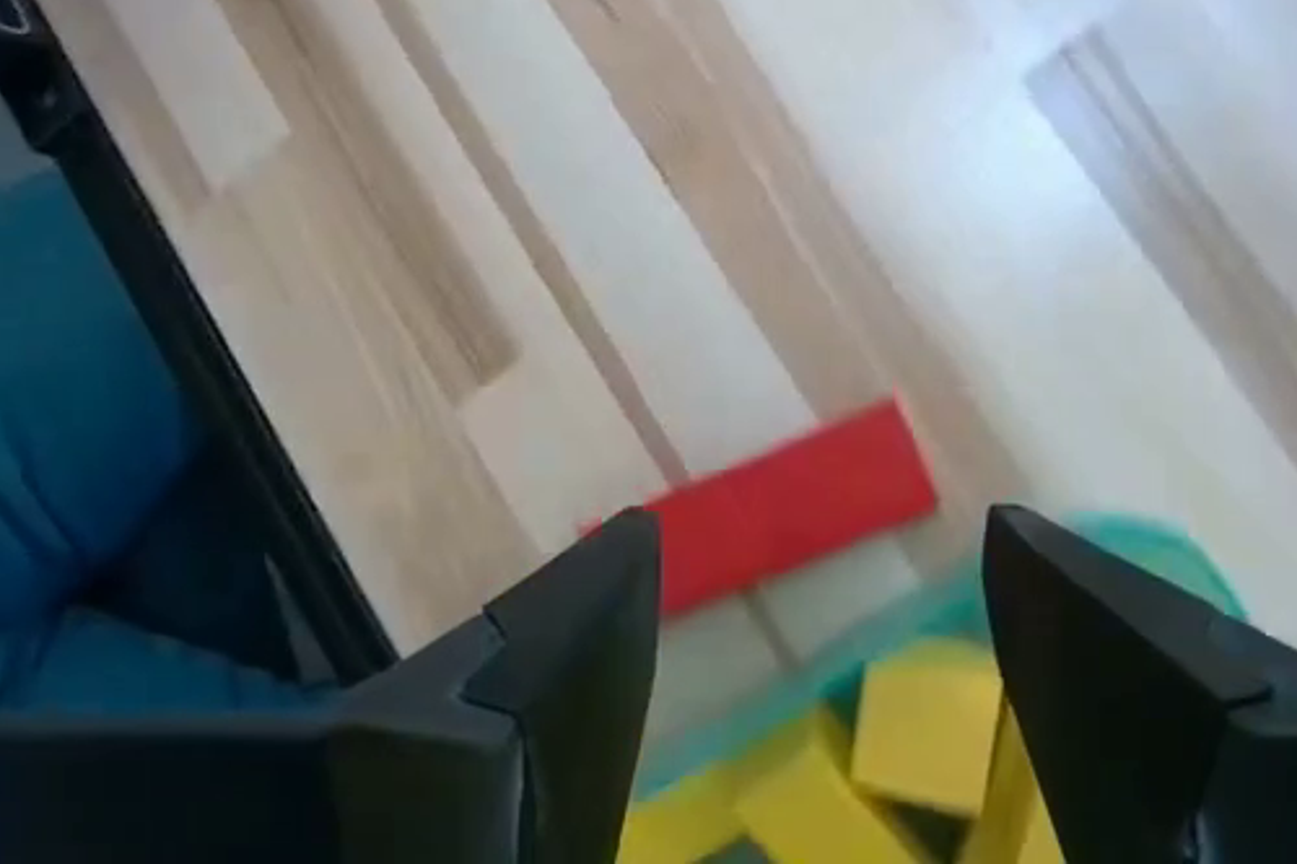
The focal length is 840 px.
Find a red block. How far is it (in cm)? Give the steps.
Position in the image: (766, 515)
Endpoints: (761, 456), (805, 564)
Size in pixels = √((805 − 761)² + (564 − 456)²) = 117 px
True size ≈ 2.9 cm
Distance from the camera = focal length × true size / size in pixels = 840 × 2.9 / 117 = 20.8 cm
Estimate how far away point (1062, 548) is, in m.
0.090
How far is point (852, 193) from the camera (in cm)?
21.9
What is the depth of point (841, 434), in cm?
21.0
